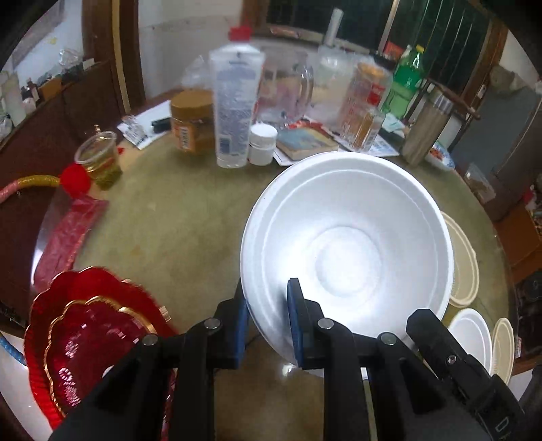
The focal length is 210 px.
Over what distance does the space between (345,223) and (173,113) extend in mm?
246

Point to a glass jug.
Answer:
(287, 88)

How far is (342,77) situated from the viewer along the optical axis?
286 mm

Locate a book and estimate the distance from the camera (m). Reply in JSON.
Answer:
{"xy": [305, 142], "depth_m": 0.309}

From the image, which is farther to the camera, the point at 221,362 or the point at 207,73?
the point at 207,73

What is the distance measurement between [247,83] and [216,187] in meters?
0.149

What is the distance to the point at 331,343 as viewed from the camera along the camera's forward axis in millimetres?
64

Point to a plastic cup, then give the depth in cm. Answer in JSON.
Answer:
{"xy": [98, 159], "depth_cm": 21.2}

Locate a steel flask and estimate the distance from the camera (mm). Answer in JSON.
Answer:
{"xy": [426, 126], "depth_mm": 308}

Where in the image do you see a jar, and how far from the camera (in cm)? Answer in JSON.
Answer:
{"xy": [191, 122], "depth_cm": 22.9}

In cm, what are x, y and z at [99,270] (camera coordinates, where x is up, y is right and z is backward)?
(-3.3, -13.8, -12.7)

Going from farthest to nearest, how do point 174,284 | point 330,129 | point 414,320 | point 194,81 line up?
point 194,81, point 330,129, point 174,284, point 414,320

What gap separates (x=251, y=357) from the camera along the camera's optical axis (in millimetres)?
180

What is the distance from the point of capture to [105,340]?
121 mm

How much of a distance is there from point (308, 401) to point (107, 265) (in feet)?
0.911

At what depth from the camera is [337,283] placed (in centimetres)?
13.4

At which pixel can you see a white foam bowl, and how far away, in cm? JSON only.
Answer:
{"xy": [348, 257], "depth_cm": 13.8}

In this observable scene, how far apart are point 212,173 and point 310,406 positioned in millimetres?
328

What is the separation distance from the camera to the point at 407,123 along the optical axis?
58.7 centimetres

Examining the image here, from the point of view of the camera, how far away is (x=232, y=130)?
0.225 m

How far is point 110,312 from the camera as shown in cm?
12.6

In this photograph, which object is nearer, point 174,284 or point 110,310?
point 110,310

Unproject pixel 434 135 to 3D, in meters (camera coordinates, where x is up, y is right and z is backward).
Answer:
(0.205, 0.361, -0.312)
